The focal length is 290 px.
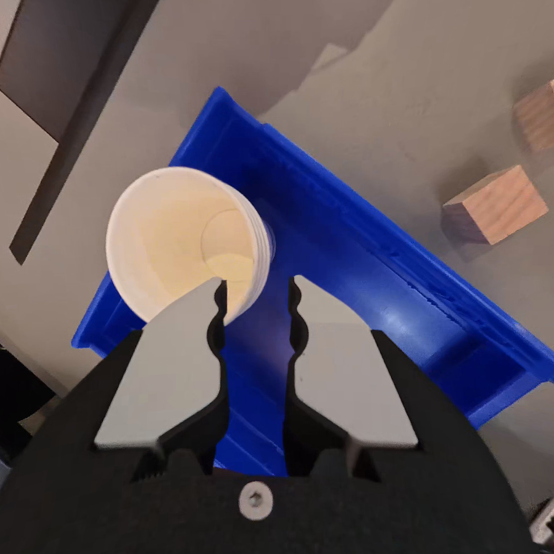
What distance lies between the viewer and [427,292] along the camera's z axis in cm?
23.9

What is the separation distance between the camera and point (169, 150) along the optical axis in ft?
0.93

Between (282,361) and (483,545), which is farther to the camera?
(282,361)

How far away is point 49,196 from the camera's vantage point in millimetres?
309

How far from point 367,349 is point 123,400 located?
0.07 meters

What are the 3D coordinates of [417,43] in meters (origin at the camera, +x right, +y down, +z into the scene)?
(0.104, -0.174, 0.243)

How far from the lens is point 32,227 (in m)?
0.32

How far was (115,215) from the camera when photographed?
0.505 ft

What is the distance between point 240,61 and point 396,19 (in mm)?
124

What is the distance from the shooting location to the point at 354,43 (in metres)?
0.25

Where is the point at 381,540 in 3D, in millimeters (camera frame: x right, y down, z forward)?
(16, 41, 42)

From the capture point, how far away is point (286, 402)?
0.07 m

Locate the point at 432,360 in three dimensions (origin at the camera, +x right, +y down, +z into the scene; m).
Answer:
(0.146, 0.082, 0.275)

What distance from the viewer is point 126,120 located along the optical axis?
0.931 feet

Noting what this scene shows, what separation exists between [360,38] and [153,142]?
0.20 meters

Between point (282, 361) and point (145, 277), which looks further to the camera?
point (282, 361)

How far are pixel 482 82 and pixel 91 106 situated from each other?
339mm

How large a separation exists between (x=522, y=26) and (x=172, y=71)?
0.887 feet

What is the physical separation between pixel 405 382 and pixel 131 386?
0.07 m

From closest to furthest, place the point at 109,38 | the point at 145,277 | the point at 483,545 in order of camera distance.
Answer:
the point at 483,545 → the point at 145,277 → the point at 109,38

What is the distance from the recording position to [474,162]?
0.814ft

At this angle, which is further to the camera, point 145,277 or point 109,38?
point 109,38

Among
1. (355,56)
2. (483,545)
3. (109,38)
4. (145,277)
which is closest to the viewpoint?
(483,545)
